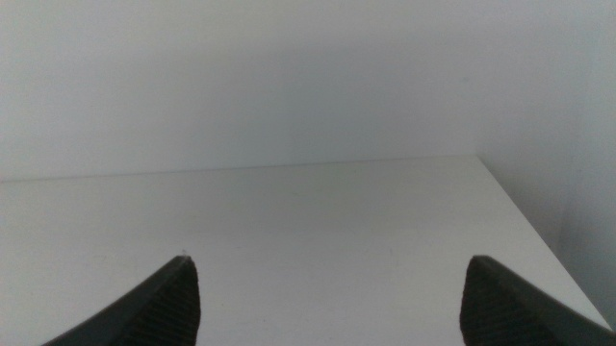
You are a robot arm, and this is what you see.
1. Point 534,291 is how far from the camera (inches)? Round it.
4
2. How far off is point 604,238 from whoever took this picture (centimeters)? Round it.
58
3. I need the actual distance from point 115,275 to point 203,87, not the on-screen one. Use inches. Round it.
11
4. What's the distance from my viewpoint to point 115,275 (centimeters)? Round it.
45
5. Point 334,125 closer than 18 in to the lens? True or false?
False.
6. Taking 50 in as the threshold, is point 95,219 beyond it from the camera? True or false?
False.
